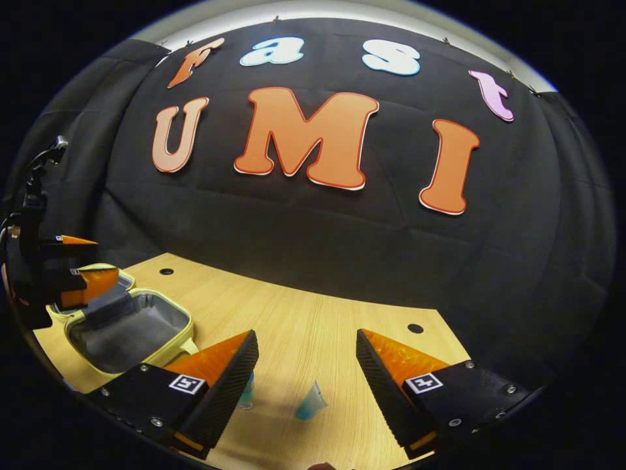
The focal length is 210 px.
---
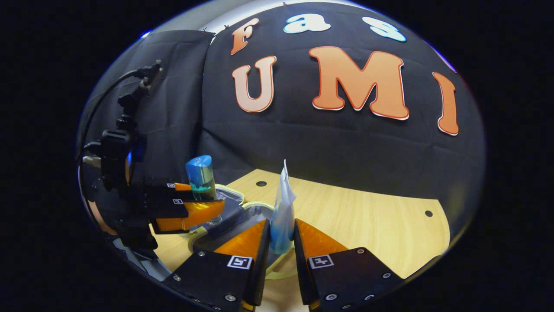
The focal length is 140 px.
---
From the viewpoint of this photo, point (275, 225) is 11.7 centimeters away.
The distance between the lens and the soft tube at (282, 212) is 11.4 centimeters.
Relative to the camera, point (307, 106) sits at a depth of 49.4 centimeters.
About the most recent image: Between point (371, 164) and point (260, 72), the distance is 66.1 centimeters.
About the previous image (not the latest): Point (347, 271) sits 60.8 centimeters from the camera.
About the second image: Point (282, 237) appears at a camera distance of 11.4 centimeters.
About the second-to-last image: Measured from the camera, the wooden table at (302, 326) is 48.2 centimeters away.
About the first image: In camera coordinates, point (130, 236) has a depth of 66.3 centimeters.
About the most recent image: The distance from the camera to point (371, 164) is 47.2 centimeters.
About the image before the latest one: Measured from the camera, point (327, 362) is 36.4 centimeters away.
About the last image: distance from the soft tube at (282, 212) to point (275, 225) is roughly 1.9 centimeters
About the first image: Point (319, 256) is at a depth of 60.5 centimeters.
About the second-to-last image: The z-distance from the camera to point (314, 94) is 44.5 centimeters.
